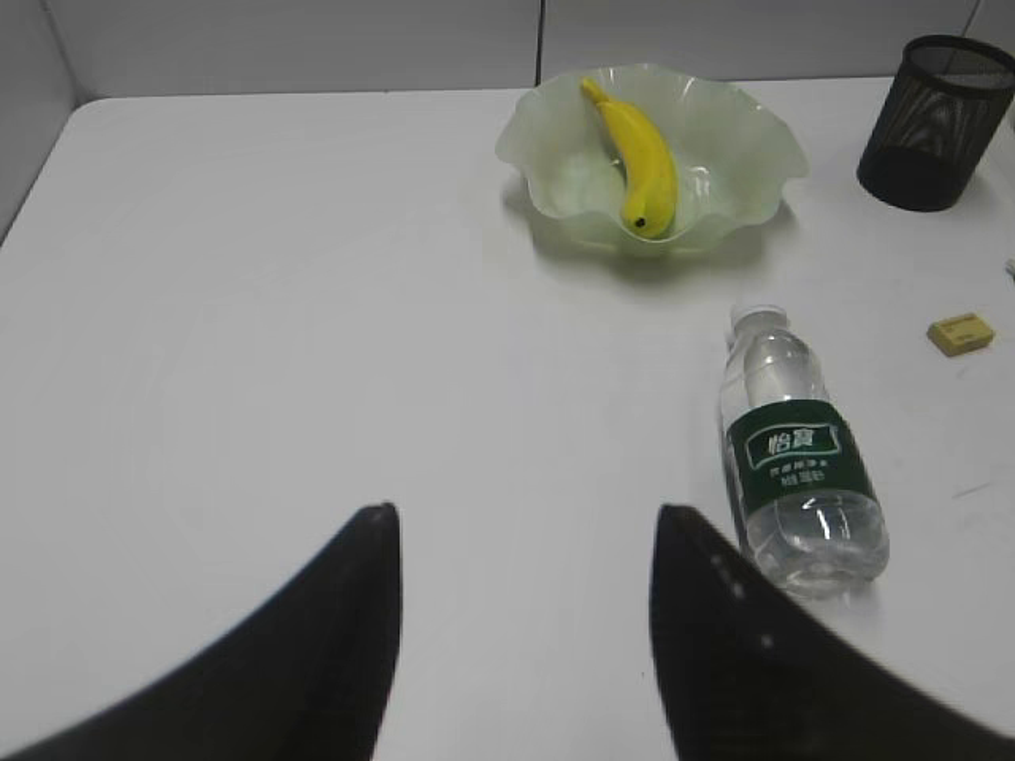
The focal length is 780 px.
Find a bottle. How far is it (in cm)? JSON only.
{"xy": [809, 508], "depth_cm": 35.4}
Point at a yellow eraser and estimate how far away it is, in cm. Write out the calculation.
Position in the image: (963, 333)
Opposite edges: (933, 342), (988, 327)
Span in pixels = sqrt((988 - 933)^2 + (342 - 327)^2) = 57 px
True span: about 3.4 cm
Depth = focal length * true span / span in pixels = 780 * 3.4 / 57 = 46.5 cm
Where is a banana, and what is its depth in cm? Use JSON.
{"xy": [651, 202], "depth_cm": 49.8}
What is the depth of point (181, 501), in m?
0.402
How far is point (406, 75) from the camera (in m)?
0.684
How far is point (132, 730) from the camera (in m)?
0.064
